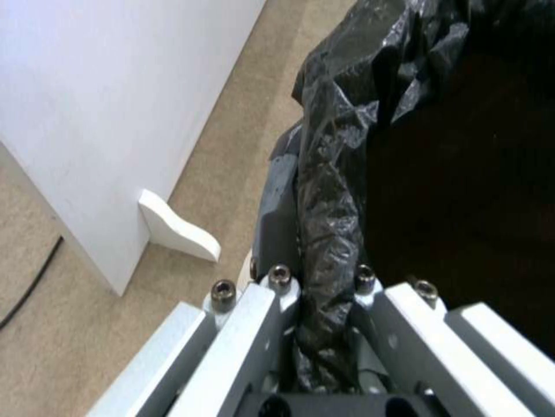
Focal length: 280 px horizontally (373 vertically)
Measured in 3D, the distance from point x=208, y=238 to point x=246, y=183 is 15.3 cm.
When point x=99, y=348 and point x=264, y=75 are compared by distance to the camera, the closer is point x=99, y=348.
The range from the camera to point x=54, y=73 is 29.8 cm.
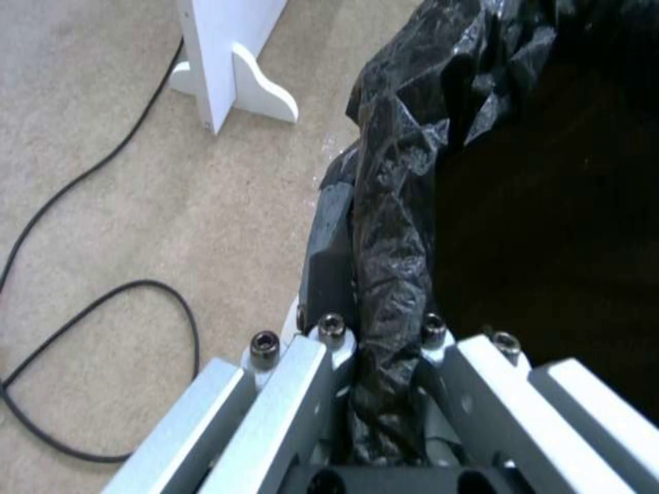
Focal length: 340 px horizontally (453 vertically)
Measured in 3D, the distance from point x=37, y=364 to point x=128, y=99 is 45.1 cm.
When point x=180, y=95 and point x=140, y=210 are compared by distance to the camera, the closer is point x=140, y=210.
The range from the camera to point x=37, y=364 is 47.2 cm.
